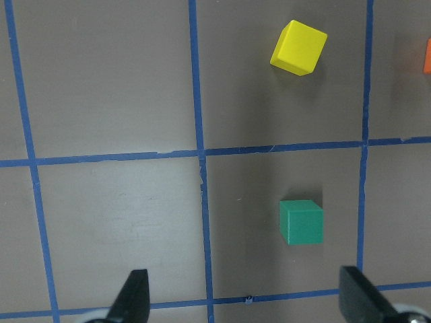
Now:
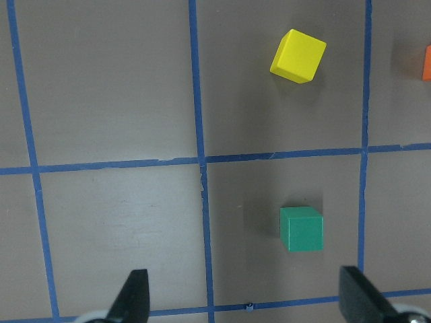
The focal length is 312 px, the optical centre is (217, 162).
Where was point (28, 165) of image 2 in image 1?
[26, 157]
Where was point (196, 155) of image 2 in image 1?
[195, 148]
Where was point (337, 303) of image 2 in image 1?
[336, 296]
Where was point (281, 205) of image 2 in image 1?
[280, 198]
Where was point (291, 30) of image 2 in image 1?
[292, 21]
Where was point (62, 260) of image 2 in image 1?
[60, 253]
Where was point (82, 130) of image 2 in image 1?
[80, 122]
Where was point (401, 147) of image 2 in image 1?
[402, 140]
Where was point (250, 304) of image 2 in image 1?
[250, 297]
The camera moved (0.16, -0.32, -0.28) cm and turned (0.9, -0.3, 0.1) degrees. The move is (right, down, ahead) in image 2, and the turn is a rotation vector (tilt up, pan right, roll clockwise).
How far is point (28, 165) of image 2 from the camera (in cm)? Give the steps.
Same point in image 1: (26, 157)
Lens distortion: small
Without the rotation = (26, 157) rotated by (-0.9, 0.3, -0.1) degrees = (28, 162)
Shift in y = 162 - 165 = -3 px, too small to triangulate
Depth ≈ 44.3 cm
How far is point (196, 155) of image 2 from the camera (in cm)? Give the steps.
Same point in image 1: (195, 148)
Lens distortion: small
Without the rotation = (195, 148) rotated by (-0.9, 0.3, -0.1) degrees = (197, 153)
Shift in y = 153 - 155 = -2 px, too small to triangulate
Depth ≈ 45.3 cm
